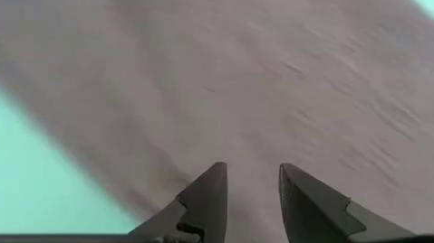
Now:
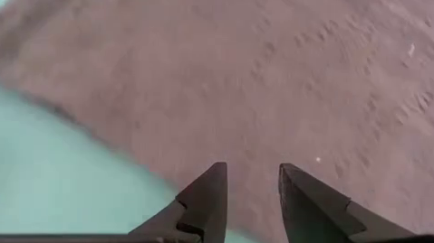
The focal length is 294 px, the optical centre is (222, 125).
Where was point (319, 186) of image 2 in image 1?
on the gripper
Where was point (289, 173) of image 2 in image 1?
on the gripper
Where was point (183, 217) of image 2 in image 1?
on the gripper
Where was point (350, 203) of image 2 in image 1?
on the gripper
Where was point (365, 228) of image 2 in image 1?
on the gripper
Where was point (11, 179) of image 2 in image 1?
out of view
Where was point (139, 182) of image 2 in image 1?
out of view
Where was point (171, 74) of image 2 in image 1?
out of view
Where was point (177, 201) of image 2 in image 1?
on the gripper
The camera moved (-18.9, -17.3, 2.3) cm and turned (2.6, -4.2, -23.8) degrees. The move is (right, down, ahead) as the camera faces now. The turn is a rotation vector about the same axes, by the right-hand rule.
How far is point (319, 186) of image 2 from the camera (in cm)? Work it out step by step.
Match in image 1: it moves with the camera, so can't triangulate
Depth ≈ 8.3 cm
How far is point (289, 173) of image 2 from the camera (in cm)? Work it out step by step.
Match in image 1: it moves with the camera, so can't triangulate
Depth ≈ 9.2 cm
